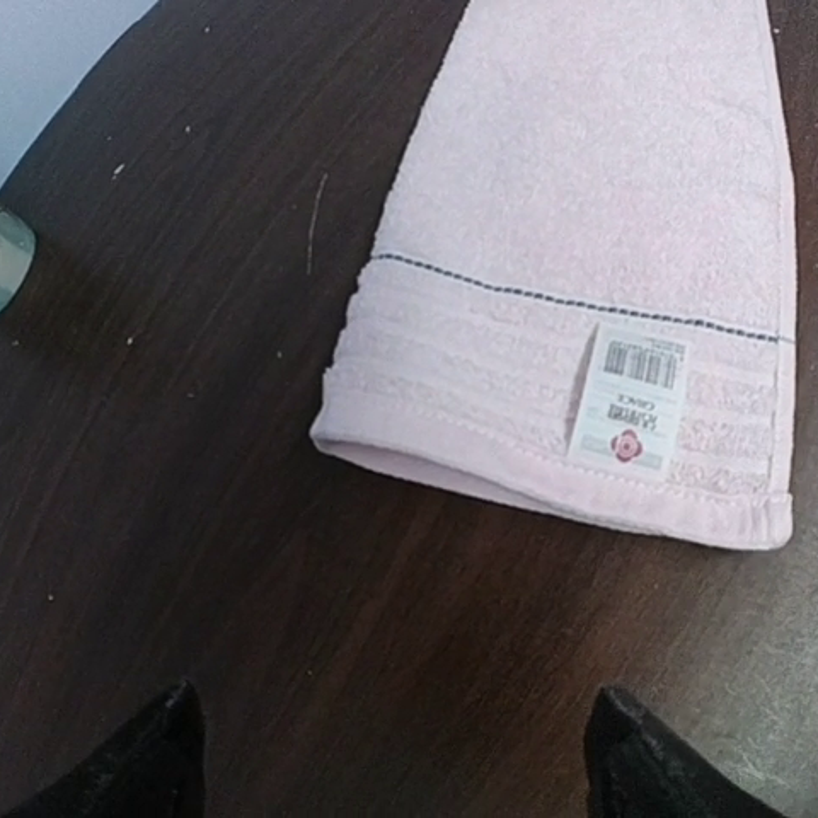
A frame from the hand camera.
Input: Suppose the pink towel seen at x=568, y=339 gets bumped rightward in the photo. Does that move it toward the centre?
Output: no
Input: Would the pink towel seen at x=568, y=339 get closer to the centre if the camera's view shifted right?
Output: yes
